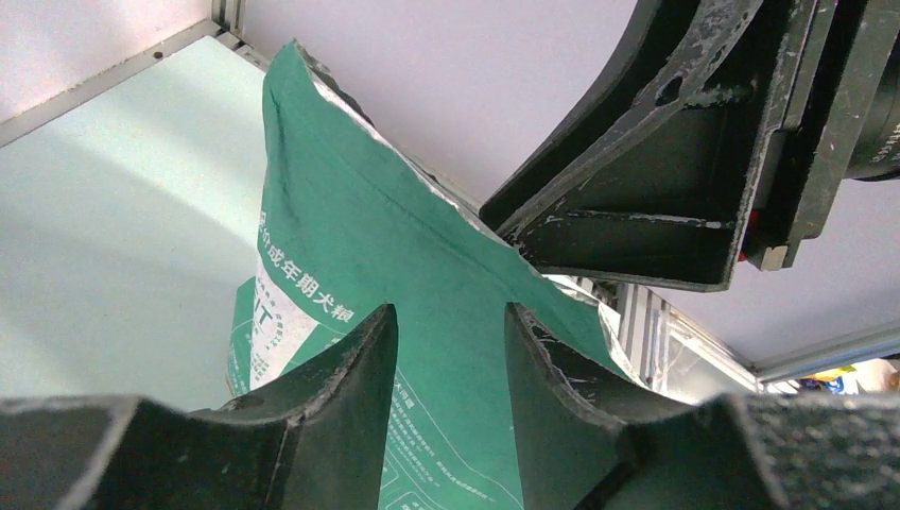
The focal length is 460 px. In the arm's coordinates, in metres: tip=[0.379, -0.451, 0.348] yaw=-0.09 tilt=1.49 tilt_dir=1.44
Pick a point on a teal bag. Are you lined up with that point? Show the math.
Teal bag: pixel (369, 241)
Where the gripper would land if lowered straight down: (417, 338)
Offset right in the image ~ -0.026 m
Offset up in the image ~ 0.028 m
Image right, in the arm's axes = (cos(yaw), sin(yaw)) = (cos(-0.09), sin(-0.09)) = (0.996, -0.090)
Image up, in the arm's axes = (-sin(yaw), cos(yaw)) = (0.090, 0.996)
Move = offset right * image right + offset up * image up = -0.026 * (0.996, -0.090) + 0.028 * (0.090, 0.996) = (-0.023, 0.030) m
Target = tip + move = (0.379, -0.451) + (-0.023, 0.030) = (0.356, -0.421) m
Distance to move = sqrt((-0.023)**2 + 0.030**2) = 0.038 m
Lined up (within 0.02 m)? 0.038 >= 0.02, so no
